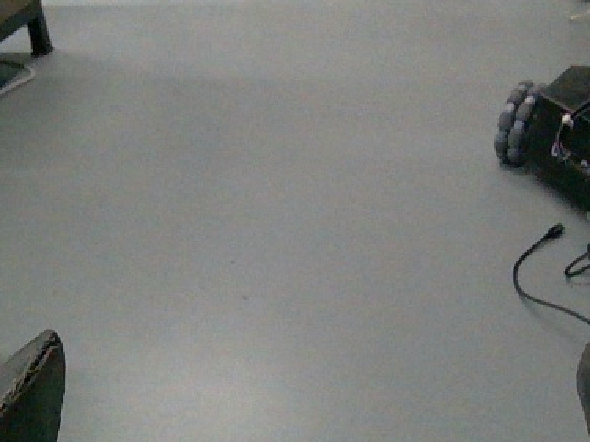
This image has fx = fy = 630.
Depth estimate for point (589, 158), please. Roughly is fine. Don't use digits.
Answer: Ninety-four centimetres
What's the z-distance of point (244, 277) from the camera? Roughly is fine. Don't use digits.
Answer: Eighty-nine centimetres
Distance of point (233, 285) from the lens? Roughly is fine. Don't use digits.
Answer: Eighty-eight centimetres
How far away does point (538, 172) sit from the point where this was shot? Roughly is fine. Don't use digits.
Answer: One hundred eleven centimetres
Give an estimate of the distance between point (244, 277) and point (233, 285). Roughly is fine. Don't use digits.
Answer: Two centimetres
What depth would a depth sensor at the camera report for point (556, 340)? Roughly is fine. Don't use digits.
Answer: Seventy-nine centimetres
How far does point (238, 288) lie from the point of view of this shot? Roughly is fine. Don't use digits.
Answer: Eighty-seven centimetres
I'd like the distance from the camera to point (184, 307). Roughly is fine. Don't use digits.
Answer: Eighty-four centimetres
